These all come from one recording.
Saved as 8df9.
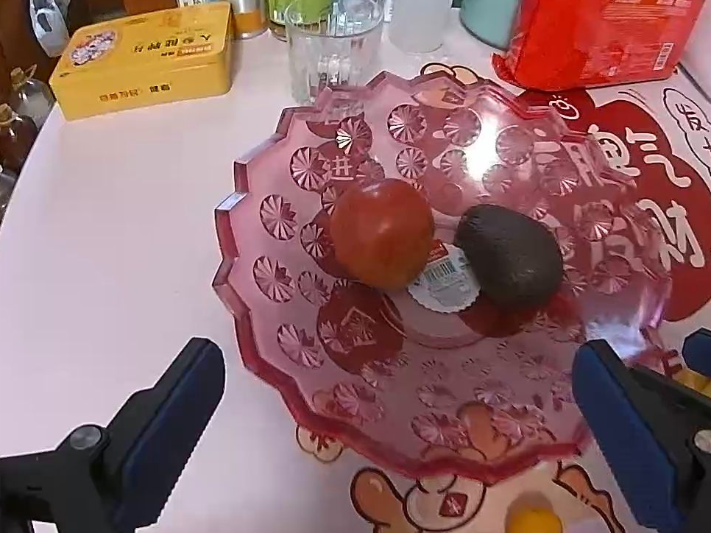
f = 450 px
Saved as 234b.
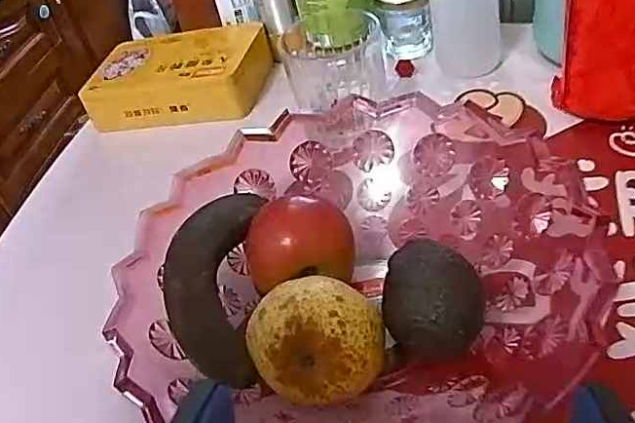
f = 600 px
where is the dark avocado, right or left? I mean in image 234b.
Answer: Right.
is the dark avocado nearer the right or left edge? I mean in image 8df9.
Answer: Right.
